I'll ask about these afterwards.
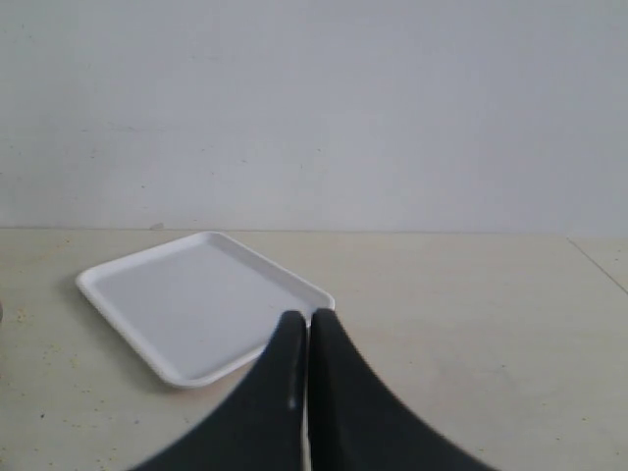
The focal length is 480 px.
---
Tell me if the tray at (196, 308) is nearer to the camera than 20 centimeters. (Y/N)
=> N
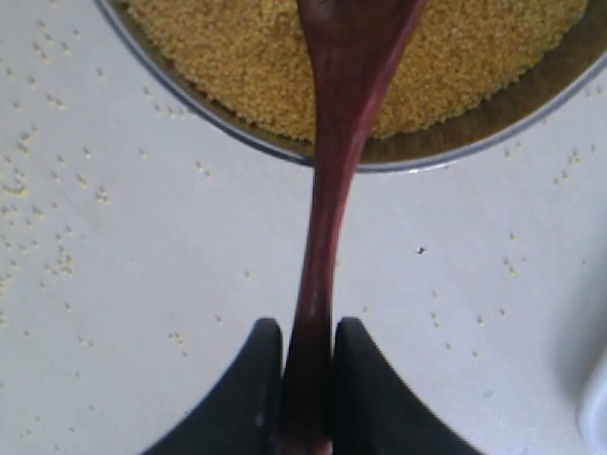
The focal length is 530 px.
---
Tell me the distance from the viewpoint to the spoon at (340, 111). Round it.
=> 11 centimeters
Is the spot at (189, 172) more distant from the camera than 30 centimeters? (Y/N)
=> N
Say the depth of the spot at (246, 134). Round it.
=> 13 centimeters
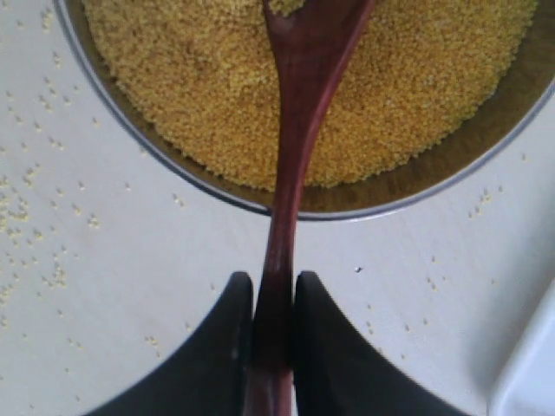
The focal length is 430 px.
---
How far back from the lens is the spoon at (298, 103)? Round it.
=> 11 centimeters
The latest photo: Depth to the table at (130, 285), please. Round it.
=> 20 centimeters
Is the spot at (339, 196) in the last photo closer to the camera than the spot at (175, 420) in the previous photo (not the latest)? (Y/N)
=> Y
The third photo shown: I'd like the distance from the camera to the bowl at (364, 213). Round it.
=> 13 centimeters
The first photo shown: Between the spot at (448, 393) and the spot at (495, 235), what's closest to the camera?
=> the spot at (448, 393)
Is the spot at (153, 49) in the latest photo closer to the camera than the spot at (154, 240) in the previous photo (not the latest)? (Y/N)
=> Y
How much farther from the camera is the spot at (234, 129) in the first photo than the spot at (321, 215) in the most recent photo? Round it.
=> 52 centimeters
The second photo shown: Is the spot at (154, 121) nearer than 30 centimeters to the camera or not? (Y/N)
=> Y
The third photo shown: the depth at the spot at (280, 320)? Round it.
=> 10 centimeters
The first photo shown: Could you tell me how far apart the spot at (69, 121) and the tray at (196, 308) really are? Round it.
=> 32 centimeters
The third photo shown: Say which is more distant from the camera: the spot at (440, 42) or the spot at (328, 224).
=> the spot at (328, 224)
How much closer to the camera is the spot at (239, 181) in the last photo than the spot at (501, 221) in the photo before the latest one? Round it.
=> 7 centimeters
